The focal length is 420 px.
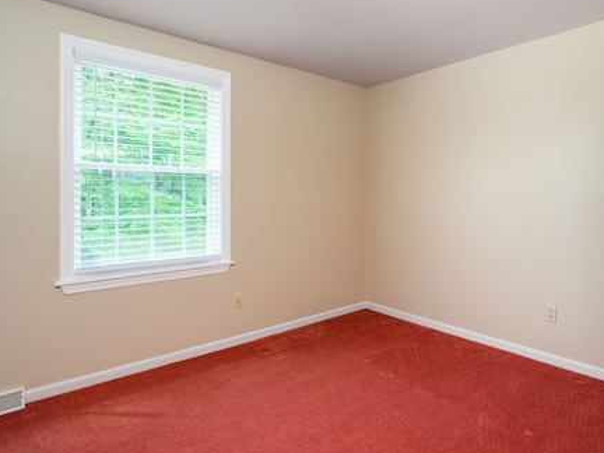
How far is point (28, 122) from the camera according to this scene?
271 cm

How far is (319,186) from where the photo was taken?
13.4 feet

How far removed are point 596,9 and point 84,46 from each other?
326 centimetres

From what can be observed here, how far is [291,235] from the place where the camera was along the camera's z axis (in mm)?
3940

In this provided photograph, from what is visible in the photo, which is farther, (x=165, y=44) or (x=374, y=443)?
(x=165, y=44)

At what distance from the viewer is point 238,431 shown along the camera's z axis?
2.34 m

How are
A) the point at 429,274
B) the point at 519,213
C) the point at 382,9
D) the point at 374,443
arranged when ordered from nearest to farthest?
1. the point at 374,443
2. the point at 382,9
3. the point at 519,213
4. the point at 429,274

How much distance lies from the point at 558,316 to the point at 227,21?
124 inches

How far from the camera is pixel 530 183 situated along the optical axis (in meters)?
3.00

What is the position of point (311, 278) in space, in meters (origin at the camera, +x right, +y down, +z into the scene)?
(0.11, 0.51, 4.10)

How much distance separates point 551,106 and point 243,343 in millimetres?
3082

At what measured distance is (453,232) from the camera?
11.9ft

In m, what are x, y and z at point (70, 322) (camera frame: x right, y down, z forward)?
(-1.46, 0.61, 2.92)

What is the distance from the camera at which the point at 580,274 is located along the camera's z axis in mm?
2750

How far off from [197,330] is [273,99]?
2.04 meters

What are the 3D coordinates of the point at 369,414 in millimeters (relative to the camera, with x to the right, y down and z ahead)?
(406, 1087, 2427)

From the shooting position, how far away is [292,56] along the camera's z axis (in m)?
3.49

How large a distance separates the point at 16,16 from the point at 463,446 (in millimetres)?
3460

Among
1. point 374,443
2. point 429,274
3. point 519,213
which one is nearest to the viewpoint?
point 374,443

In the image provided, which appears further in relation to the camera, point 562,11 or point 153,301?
point 153,301

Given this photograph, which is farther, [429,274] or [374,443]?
[429,274]

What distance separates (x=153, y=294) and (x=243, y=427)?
1287 millimetres

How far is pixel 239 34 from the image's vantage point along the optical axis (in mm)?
3058
